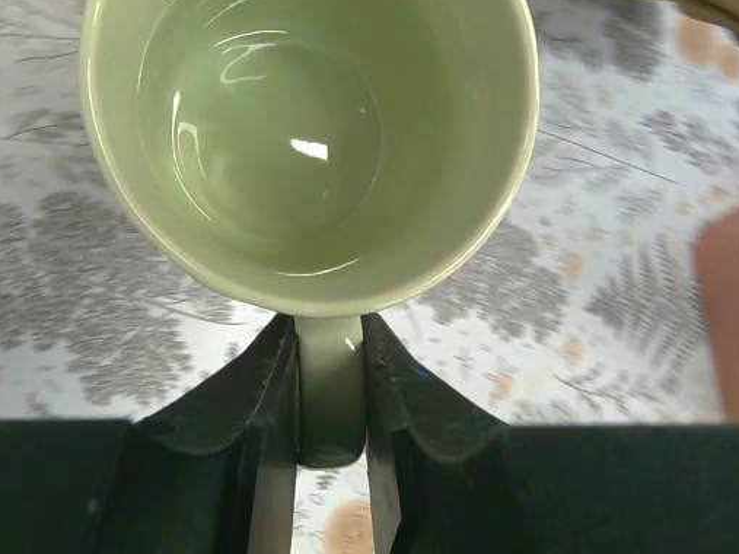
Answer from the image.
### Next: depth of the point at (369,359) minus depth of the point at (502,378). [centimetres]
-26.9

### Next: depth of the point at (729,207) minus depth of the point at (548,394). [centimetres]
6.1

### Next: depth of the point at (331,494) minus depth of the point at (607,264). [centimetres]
-7.4

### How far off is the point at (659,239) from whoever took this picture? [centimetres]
43.1

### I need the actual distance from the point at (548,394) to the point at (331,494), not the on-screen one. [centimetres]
16.4

